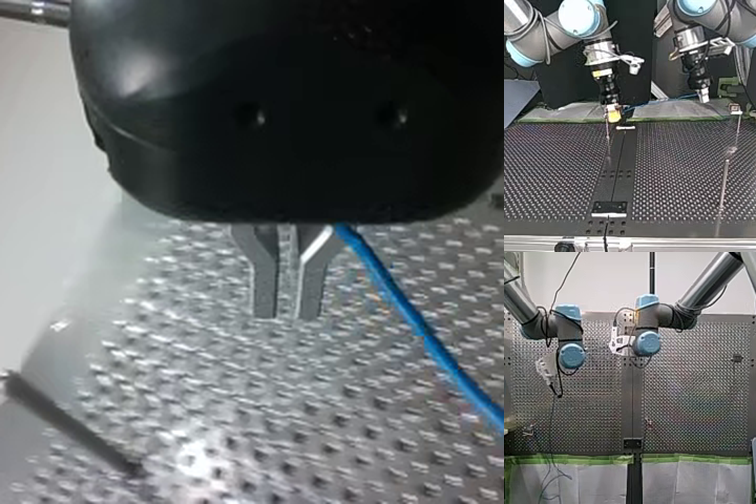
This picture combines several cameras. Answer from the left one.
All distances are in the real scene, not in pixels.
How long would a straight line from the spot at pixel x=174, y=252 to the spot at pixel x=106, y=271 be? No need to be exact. 6 cm
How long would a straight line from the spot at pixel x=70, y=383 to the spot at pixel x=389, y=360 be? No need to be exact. 22 cm
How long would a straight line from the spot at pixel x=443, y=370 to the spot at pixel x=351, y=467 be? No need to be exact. 9 cm
